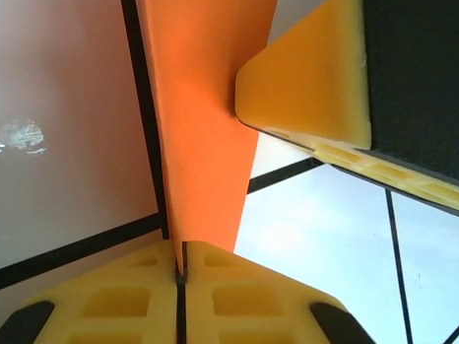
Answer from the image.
From the lens, the paper at (208, 27) is about 10.7 centimeters away.
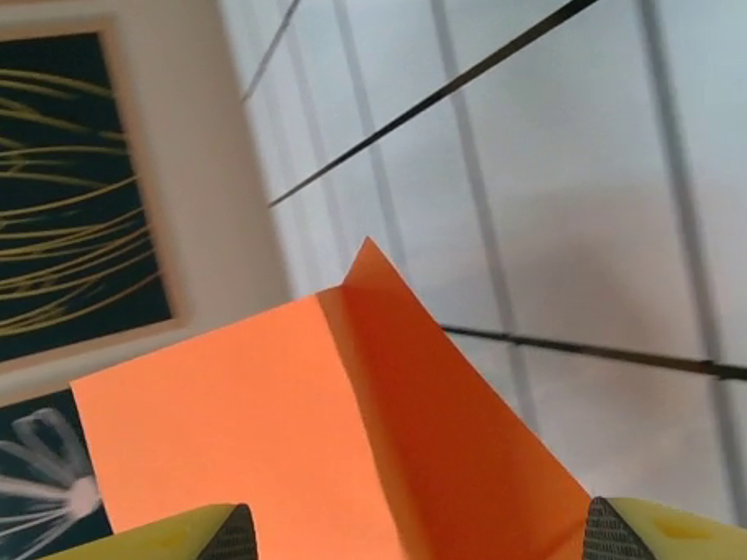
From the lens, the paper at (357, 452) is about 15.6 centimeters away.
